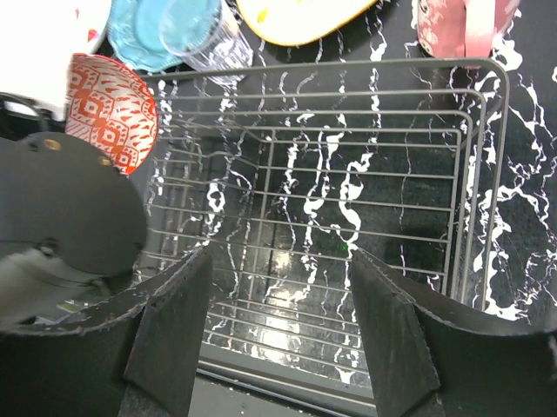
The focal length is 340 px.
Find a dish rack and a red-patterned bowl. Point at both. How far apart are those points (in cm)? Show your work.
Dish rack: pixel (298, 167), depth ≈ 39.8 cm
Red-patterned bowl: pixel (113, 109), depth ≈ 32.0 cm
Difference in the image plane ≈ 18.5 cm
Depth difference = 39.8 - 32.0 = 7.8 cm
Total distance = sqrt(difference in the image plane^2 + depth difference^2) = sqrt(18.5^2 + 7.8^2) = 20.1 cm
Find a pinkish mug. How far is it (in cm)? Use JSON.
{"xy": [455, 28], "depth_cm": 28.8}
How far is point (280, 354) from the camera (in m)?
0.379
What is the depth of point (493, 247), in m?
0.318
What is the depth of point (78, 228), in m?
0.111
